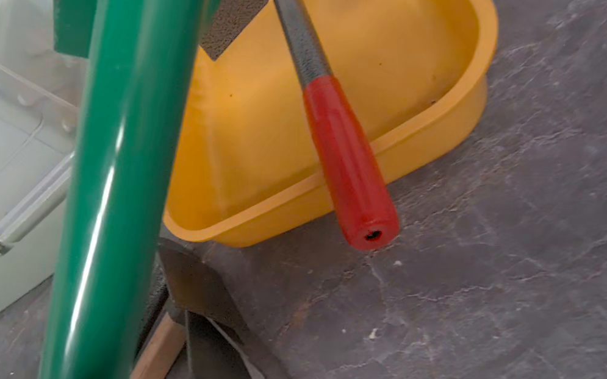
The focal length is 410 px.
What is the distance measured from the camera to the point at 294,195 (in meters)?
0.274

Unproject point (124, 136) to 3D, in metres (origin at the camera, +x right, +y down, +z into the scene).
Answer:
(-0.040, -0.012, 0.087)

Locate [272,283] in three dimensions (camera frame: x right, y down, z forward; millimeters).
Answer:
(-27, 72, 340)

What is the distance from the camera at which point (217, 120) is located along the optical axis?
0.435 metres

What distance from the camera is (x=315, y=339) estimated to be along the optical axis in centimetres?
30.6

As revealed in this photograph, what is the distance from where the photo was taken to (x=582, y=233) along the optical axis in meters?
0.268

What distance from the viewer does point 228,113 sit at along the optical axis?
1.420 ft

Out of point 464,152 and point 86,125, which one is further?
point 464,152

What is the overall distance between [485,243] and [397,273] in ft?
0.172

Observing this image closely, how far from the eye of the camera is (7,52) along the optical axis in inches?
13.03

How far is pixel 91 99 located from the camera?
3.43 inches

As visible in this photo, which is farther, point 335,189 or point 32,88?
point 32,88

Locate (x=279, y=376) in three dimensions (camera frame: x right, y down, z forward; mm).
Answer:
(-18, 125, 289)

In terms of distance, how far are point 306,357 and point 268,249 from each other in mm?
91

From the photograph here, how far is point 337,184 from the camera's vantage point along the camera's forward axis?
22.9cm

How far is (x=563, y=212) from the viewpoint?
0.905ft

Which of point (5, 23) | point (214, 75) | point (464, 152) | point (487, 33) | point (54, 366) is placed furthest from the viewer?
point (214, 75)

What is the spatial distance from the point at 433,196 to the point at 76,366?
266mm

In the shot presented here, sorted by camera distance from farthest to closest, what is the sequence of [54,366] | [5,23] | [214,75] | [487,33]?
[214,75] → [5,23] → [487,33] → [54,366]

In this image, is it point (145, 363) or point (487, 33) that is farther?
point (145, 363)

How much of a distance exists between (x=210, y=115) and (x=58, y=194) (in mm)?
176

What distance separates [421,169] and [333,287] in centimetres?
9.9

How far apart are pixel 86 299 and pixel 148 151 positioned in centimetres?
3.6
